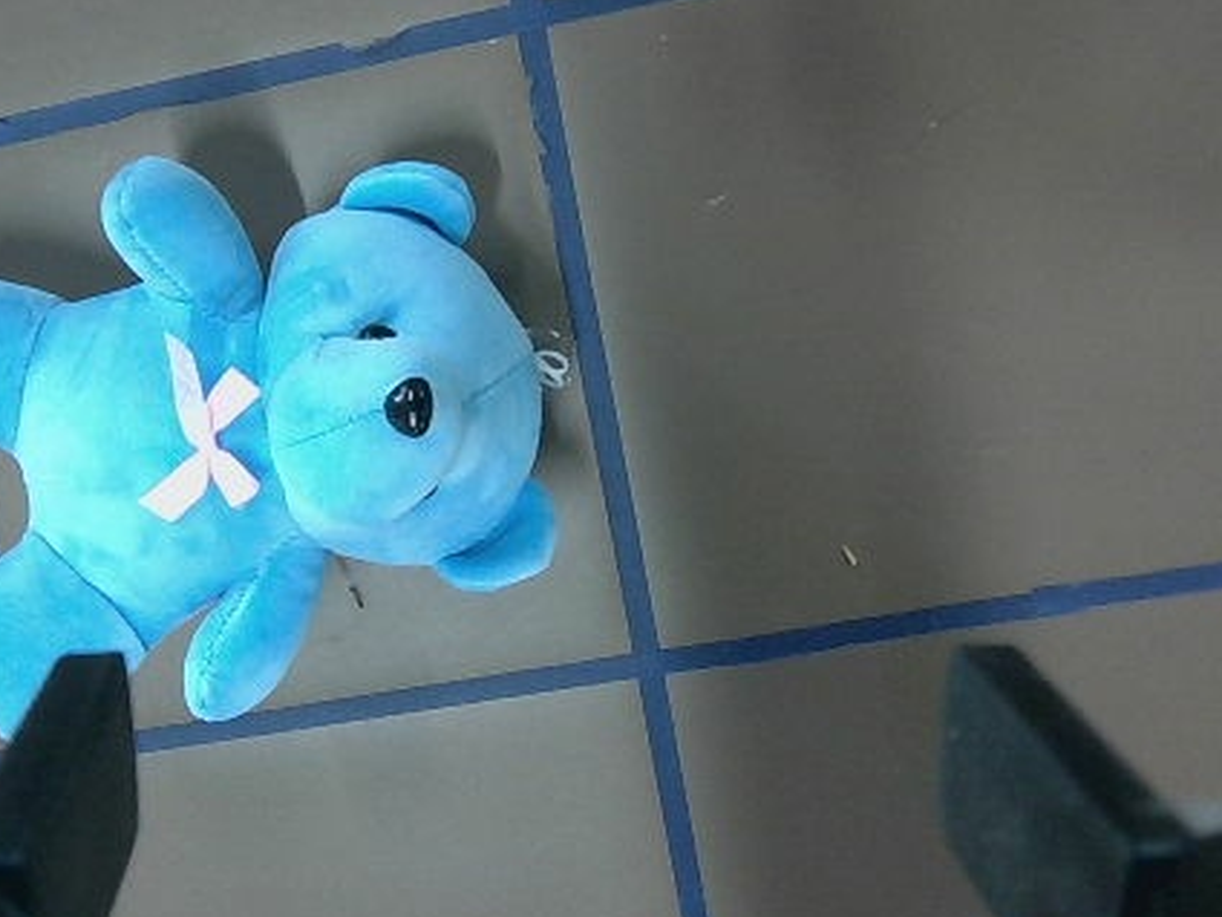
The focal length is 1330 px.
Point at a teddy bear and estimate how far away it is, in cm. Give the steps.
Pixel: (240, 442)
Opposite edges: (105, 191), (309, 621)
Size in pixels = sqrt((309 - 105)**2 + (621 - 191)**2) = 476 px
Physical size ~ 15.4 cm
Distance from the camera = focal length * physical size / size in pixels = 1330 * 15.4 / 476 = 43.0 cm
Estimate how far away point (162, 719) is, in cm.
50.0
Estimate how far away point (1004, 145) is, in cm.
43.7
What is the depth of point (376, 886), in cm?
50.0
